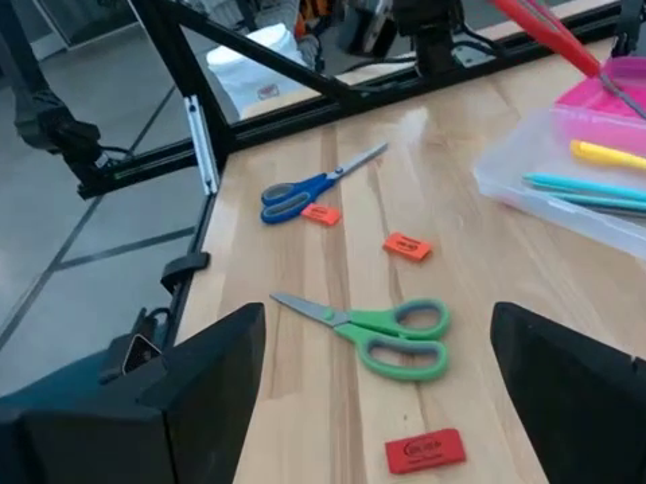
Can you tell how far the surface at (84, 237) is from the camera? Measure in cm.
Around 254.3 cm.

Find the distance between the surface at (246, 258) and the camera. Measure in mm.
It's about 498 mm away.

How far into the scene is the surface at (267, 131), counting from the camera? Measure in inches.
27.4 in from the camera.

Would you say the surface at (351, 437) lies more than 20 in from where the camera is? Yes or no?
no

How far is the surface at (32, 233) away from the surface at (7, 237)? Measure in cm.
approx 21.3 cm

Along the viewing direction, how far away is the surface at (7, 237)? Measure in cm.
The surface at (7, 237) sits about 284.7 cm away.

